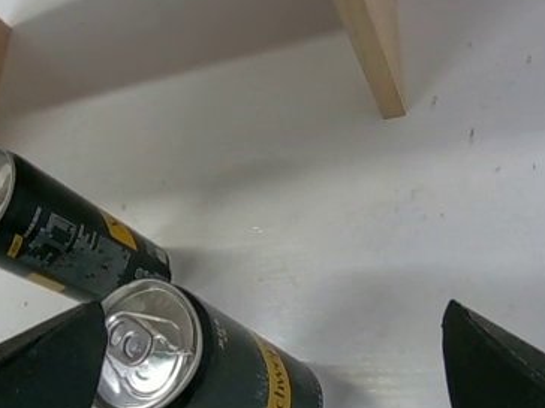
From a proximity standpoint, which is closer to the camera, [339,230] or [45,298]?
[339,230]

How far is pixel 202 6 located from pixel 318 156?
19.4cm

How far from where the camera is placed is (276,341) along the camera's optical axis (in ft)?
1.17

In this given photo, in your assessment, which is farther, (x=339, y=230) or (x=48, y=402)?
(x=339, y=230)

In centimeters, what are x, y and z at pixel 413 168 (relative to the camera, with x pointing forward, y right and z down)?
(36.9, 8.9, -2.2)

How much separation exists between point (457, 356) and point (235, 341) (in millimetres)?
120

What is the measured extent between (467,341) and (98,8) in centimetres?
53.5

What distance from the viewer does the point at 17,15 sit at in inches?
24.34

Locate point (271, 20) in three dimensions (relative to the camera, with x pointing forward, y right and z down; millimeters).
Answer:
(472, 0, -143)

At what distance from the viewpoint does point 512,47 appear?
1.238 ft

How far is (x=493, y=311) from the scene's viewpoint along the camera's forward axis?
31.3cm

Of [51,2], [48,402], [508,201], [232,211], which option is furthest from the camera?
[51,2]

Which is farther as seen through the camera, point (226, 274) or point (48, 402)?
point (226, 274)

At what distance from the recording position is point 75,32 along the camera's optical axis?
566mm

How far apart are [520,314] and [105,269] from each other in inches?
9.18

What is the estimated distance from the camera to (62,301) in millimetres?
437

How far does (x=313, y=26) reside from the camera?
45.2cm

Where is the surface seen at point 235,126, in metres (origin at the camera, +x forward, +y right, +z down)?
(0.440, -0.027, -0.057)

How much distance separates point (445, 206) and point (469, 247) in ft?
0.10

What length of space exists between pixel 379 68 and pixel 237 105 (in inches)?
5.32

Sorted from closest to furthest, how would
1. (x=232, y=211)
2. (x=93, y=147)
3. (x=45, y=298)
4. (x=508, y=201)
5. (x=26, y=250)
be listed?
(x=26, y=250) < (x=508, y=201) < (x=232, y=211) < (x=45, y=298) < (x=93, y=147)

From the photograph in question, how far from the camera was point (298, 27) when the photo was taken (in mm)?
457

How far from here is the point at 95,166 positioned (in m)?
0.48
